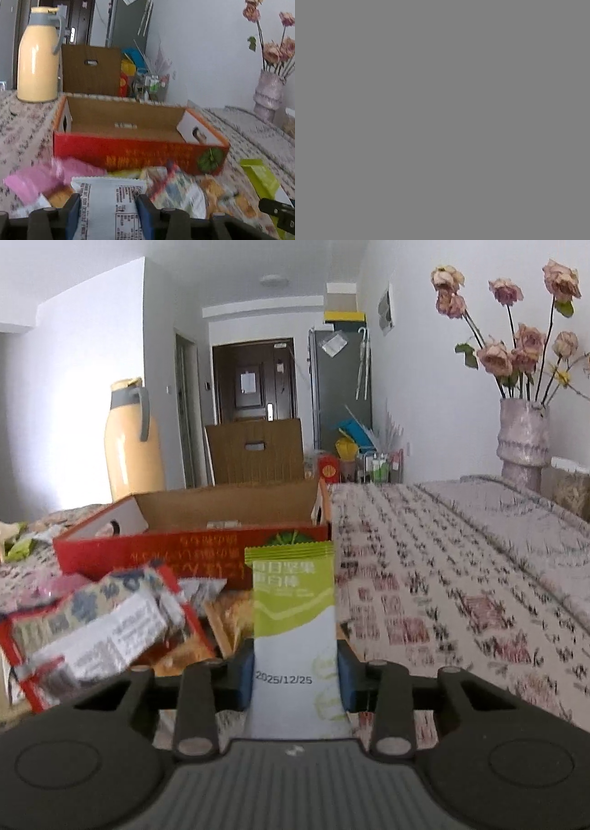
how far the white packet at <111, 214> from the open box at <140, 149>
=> 10.1 inches
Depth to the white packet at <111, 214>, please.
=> 4.7 inches
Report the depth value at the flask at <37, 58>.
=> 24.6 inches
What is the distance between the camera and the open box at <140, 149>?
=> 14.8 inches
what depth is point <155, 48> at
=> 112.1 inches
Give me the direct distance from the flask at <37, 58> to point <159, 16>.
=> 96.5 inches
